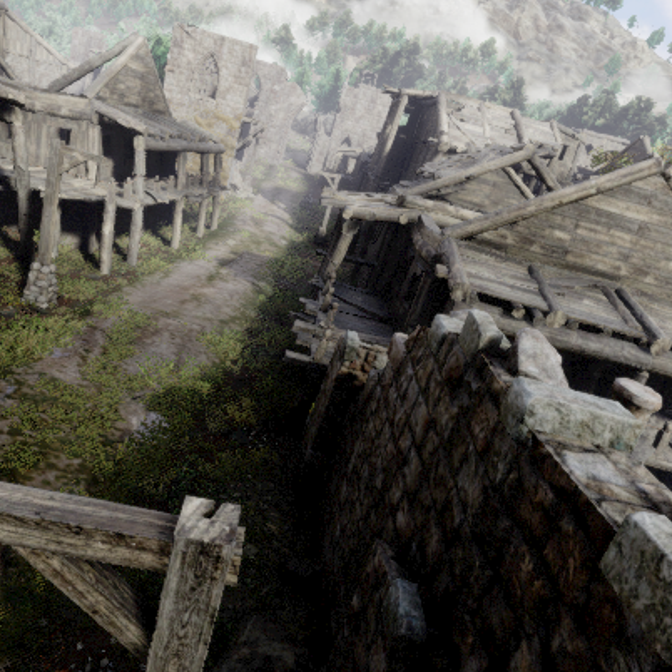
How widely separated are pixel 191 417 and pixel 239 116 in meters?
32.7

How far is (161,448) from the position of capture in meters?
10.5

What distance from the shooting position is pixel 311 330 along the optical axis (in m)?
14.3

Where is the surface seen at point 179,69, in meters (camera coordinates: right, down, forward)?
(-11.40, -19.36, 37.31)

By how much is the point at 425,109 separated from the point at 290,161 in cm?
3215

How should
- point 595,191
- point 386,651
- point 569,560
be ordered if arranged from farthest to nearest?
point 595,191 > point 386,651 > point 569,560

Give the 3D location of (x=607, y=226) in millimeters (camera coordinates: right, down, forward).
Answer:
(6707, -2763, 14076)

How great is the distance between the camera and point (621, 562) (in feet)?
8.43

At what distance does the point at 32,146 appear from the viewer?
2040cm

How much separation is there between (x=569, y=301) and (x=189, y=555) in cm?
1235

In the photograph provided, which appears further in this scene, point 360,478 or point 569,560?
point 360,478

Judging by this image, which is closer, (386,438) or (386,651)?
(386,651)

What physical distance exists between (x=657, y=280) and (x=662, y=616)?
46.9ft

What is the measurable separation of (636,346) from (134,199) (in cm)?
1728

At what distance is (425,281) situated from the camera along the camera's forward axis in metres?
14.0

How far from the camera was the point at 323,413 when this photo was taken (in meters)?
9.70

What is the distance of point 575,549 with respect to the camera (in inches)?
118

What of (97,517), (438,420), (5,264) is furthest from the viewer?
(5,264)

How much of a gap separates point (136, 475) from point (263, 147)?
58.7 meters

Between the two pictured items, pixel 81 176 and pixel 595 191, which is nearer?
pixel 595 191

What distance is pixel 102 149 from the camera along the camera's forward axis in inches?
858

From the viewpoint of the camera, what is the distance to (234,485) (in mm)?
10404

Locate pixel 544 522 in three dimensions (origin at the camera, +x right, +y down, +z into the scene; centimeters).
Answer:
(121, 110, 333)
